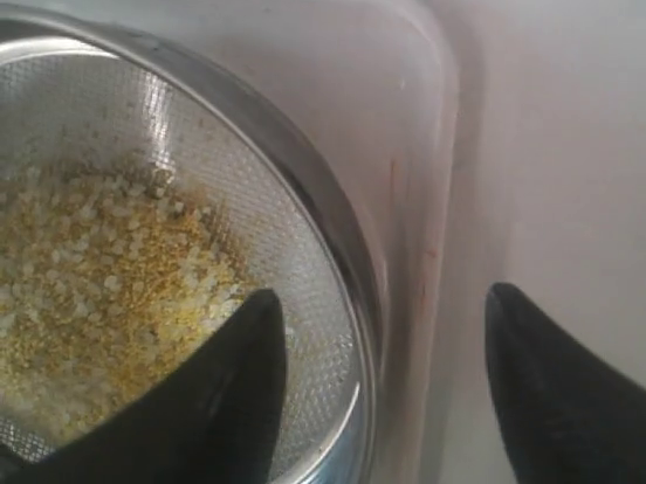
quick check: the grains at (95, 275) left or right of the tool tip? Left.
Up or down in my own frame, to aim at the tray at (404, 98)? Up.
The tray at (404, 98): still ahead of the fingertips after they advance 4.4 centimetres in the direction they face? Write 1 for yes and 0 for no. 1
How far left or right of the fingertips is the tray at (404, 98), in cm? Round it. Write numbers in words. One centimetre right.
